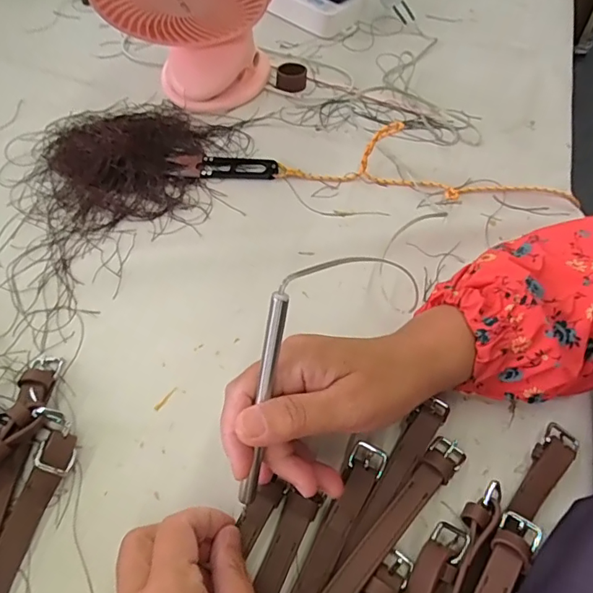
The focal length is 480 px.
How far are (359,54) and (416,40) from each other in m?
0.077

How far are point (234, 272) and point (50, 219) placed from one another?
0.162 m

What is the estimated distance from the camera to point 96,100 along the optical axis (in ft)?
1.523

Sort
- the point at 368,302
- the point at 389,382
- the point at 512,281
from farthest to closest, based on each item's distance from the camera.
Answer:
the point at 368,302
the point at 512,281
the point at 389,382

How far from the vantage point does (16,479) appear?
289 mm

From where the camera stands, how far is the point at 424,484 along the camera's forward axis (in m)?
0.290

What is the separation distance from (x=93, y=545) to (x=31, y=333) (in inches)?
6.05

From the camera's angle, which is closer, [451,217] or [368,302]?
[368,302]

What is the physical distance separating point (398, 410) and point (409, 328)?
56 mm

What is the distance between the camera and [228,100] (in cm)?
46.9

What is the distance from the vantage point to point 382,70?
0.522 m

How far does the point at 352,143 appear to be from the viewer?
0.450 meters

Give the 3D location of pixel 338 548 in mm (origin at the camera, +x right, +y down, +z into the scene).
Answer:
(24, 145, 276)

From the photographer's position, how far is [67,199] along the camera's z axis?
15.97 inches

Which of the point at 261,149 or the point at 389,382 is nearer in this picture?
the point at 389,382

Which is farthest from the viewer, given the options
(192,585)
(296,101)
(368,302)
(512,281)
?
(296,101)

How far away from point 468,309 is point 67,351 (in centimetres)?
27.4

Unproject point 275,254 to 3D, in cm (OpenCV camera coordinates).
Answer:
(-1.7, -3.4, 38.9)

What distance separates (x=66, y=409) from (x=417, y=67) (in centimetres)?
46.6

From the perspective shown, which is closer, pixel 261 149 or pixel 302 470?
pixel 302 470

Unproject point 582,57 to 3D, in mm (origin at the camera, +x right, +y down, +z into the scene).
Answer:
(1027, -860, 1726)

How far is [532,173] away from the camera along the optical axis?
1.448 ft

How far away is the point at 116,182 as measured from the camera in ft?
1.336
